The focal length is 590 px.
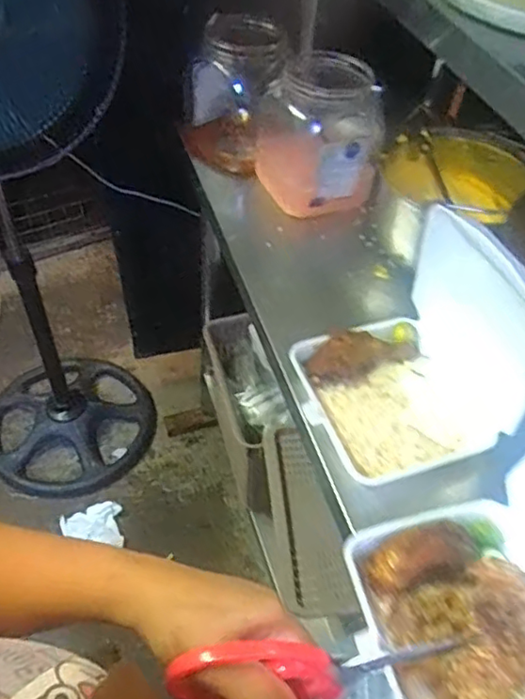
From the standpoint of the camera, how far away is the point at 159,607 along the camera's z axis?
0.343 m

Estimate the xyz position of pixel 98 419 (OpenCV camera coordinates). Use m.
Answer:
(-0.400, 0.171, 1.448)

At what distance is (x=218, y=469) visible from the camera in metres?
1.432

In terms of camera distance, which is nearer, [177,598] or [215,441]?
[177,598]

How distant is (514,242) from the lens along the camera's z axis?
2.354ft

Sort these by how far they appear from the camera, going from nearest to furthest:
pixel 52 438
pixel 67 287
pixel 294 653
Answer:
pixel 294 653 < pixel 52 438 < pixel 67 287

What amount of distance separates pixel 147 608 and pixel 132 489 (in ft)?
3.609

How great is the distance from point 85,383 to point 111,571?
49.16 inches

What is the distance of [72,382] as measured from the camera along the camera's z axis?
1.537 metres

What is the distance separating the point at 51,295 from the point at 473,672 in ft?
5.780

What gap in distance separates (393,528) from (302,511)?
37.6 centimetres

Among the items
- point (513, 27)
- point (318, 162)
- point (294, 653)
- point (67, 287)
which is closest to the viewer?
point (294, 653)

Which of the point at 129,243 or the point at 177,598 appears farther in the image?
the point at 129,243

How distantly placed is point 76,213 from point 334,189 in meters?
1.196

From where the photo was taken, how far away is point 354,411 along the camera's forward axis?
1.987 feet

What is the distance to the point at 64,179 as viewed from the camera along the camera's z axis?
1.692 meters

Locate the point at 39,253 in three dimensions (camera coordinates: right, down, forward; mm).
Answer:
(-696, -301, 1869)

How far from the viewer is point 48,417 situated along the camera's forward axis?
56.35 inches

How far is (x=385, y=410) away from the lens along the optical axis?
1.952 feet

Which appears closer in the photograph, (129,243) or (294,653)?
(294,653)

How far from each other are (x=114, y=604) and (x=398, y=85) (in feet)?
3.241

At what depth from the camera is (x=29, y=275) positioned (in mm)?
1143

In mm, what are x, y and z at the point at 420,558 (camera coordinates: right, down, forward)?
(128, 170, 477)
